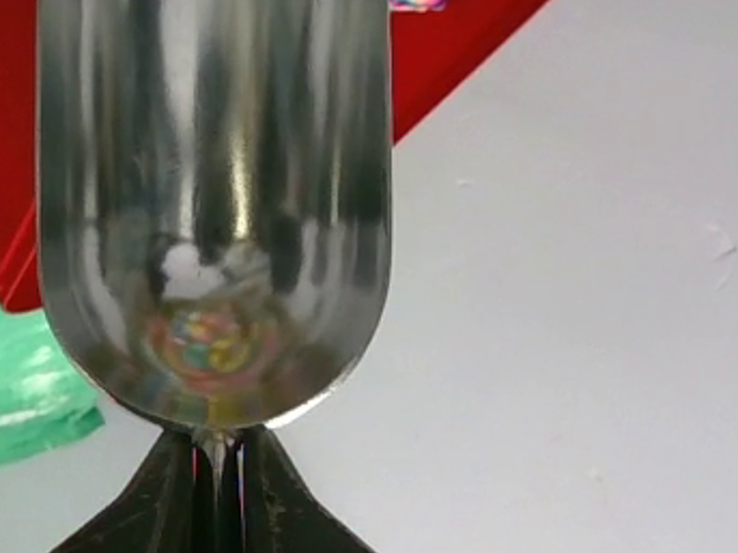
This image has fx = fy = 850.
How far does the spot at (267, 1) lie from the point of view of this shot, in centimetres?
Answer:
Approximately 11.2 cm.
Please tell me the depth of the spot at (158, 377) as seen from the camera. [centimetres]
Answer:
Maybe 11.4 cm.
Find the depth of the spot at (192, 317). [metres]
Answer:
I'd say 0.114 m.
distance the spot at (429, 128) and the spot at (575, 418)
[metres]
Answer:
Just about 0.197 m.
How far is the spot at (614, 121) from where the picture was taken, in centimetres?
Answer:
Depth: 46.7 cm.
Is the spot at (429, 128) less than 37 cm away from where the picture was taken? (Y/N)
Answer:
N.
